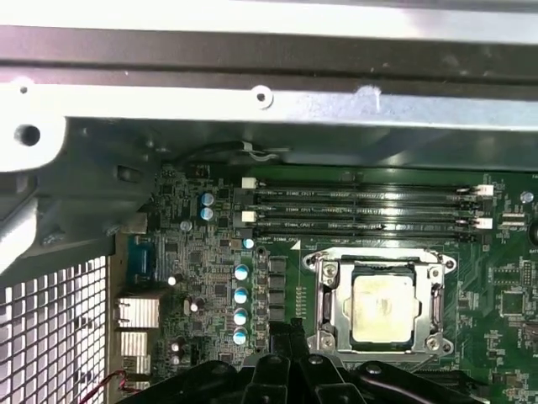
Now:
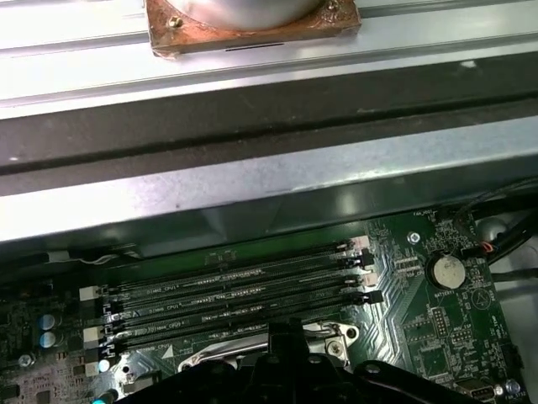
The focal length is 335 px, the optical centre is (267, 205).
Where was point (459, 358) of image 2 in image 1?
[534, 305]
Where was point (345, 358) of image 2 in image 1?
[441, 282]
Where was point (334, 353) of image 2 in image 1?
[434, 276]
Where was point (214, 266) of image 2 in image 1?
[348, 183]
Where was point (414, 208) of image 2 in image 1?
[534, 170]
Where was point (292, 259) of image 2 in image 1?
[414, 192]
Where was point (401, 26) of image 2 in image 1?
out of view
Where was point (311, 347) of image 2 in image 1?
[415, 267]
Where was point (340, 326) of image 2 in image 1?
[443, 256]
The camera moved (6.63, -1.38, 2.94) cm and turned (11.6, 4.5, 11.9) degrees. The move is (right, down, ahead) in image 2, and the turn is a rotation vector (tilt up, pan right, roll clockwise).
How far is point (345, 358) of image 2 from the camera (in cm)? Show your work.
In image 1: (441, 282)
Lens distortion: small
With the camera's turn undone = (441, 282) rotated by (-11.6, -4.5, -11.9) degrees = (437, 316)
Parallax in x = 437 − 345 = 92 px
Pixels from centre = 437 − 267 = 170 px
Depth = (focal length × move right − pixels from centre × move ahead) ÷ parallax = (335 × 6.63 − 170 × 2.94) ÷ 92 = (2221.05 − 499.8) ÷ 92 = 1721.25 ÷ 92 = 18.7 cm
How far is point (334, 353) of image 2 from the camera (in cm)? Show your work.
In image 1: (434, 276)
Lens distortion: small
With the camera's turn undone = (434, 276) rotated by (-11.6, -4.5, -11.9) degrees = (428, 311)
Parallax in x = 428 − 334 = 94 px
Pixels from centre = 428 − 267 = 161 px
Depth = (focal length × move right − pixels from centre × move ahead) ÷ parallax = (335 × 6.63 − 161 × 2.94) ÷ 94 = (2221.05 − 473.34) ÷ 94 = 1747.71 ÷ 94 = 18.6 cm
